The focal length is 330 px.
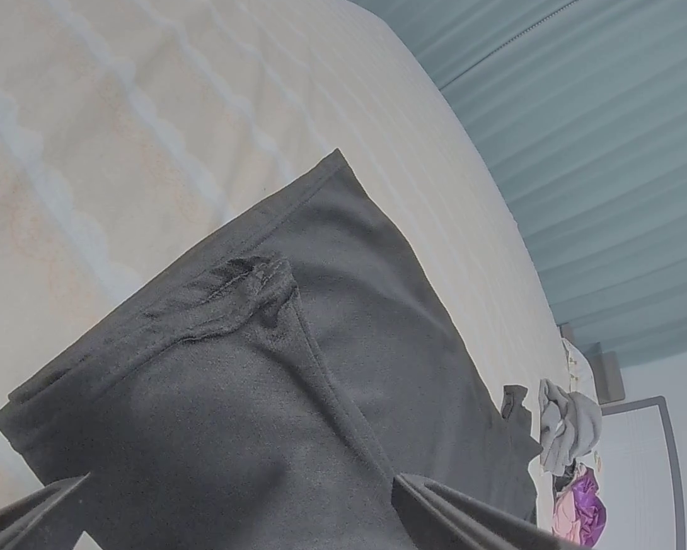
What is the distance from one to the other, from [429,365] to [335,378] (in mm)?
123

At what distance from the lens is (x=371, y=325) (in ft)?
0.764

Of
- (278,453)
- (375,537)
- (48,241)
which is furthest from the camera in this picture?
(375,537)

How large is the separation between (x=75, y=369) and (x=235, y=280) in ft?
0.283

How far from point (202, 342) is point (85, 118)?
5.18 inches

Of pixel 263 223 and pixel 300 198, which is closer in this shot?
pixel 263 223

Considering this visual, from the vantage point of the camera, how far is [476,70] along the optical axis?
1.350 meters

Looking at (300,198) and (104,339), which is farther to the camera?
(300,198)

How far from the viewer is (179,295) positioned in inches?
5.24

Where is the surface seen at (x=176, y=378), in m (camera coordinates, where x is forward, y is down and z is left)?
(0.116, 0.042, 0.066)

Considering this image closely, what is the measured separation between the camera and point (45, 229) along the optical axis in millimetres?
97

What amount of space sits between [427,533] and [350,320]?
0.151 meters

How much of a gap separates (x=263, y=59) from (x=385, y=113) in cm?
24.0

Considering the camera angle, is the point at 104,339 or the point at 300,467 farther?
the point at 300,467

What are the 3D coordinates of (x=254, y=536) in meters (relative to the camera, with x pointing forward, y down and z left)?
(0.110, 0.112, 0.032)

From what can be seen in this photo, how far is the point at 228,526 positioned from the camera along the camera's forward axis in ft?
0.341

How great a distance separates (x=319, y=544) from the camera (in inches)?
5.31

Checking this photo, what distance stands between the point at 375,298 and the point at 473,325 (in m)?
0.229

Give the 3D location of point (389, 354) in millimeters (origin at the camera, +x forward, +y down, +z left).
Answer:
(239, 56, -35)

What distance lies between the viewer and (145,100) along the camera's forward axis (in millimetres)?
161

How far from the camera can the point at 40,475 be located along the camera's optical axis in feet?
0.214

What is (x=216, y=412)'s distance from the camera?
12.2 cm

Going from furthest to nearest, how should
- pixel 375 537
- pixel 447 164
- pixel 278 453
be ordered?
pixel 447 164, pixel 375 537, pixel 278 453
